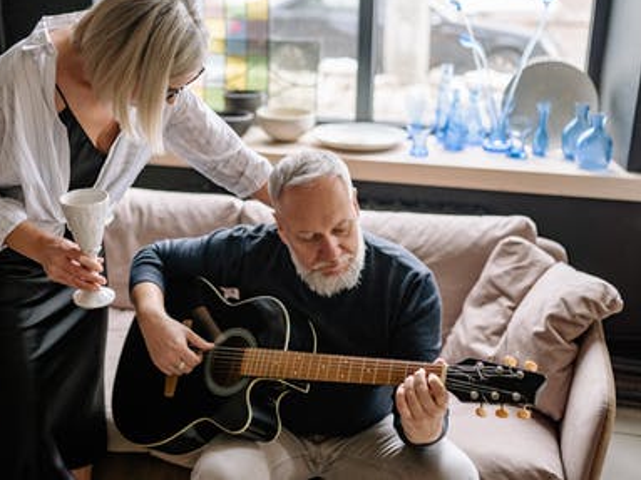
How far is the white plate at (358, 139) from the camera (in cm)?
316.0
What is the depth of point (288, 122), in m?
3.162
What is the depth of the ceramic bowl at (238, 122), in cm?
324.0
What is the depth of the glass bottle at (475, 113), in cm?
313.3
